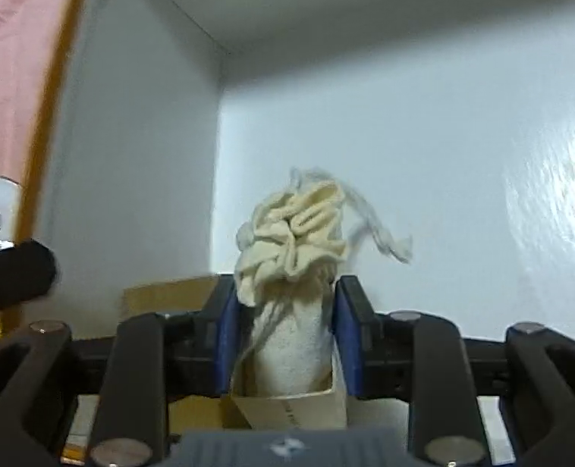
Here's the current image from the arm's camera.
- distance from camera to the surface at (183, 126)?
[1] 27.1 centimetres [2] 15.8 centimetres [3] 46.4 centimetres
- [1] 27.1 centimetres
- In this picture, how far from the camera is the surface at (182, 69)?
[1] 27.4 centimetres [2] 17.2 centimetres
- [1] 27.4 centimetres
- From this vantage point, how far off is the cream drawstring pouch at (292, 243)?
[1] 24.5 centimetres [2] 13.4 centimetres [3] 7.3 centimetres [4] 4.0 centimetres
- [2] 13.4 centimetres
